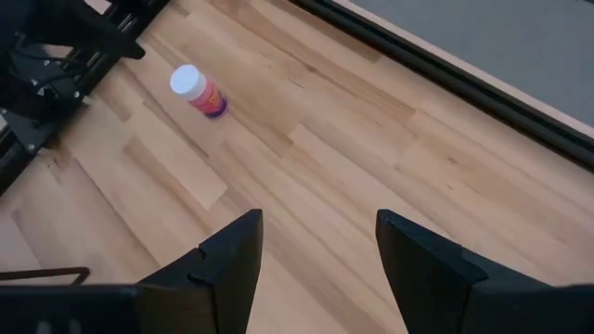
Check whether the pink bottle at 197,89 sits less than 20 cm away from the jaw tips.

no

